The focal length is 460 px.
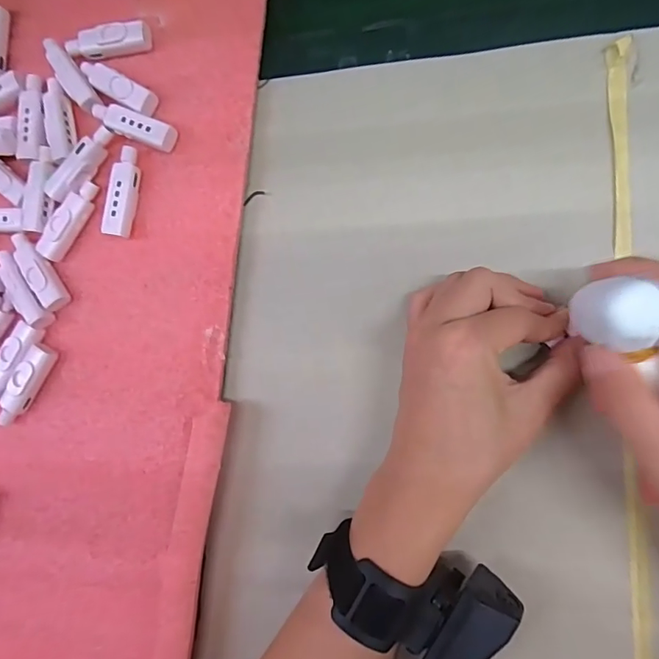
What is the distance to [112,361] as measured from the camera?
294 mm

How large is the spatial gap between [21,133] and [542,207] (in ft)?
1.090

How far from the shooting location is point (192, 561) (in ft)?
0.869

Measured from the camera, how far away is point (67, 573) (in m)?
0.290

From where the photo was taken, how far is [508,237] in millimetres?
274

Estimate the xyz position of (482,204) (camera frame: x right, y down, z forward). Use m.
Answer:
(0.092, -0.075, 0.277)

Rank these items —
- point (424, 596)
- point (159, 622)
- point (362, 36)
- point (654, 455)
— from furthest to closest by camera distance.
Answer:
point (362, 36), point (159, 622), point (424, 596), point (654, 455)

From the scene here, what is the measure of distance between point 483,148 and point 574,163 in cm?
5.1

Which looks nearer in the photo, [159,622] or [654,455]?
[654,455]

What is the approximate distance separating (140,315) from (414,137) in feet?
0.669

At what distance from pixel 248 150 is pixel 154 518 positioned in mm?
236

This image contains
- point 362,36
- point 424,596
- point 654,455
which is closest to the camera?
point 654,455

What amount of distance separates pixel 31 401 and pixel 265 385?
15.3 cm

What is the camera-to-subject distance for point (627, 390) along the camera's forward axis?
7.69 inches

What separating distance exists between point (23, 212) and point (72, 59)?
10.5 centimetres

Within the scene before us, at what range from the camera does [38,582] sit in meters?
0.292

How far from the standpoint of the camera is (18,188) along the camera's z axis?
0.302 metres

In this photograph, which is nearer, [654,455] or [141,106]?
[654,455]

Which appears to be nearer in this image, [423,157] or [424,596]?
[424,596]

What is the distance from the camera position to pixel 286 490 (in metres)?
0.280

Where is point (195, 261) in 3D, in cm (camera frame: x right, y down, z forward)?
(-8.4, -4.3, 28.9)

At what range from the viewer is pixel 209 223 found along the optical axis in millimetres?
287

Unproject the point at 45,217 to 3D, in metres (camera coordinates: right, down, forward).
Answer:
(-0.184, -0.073, 0.299)
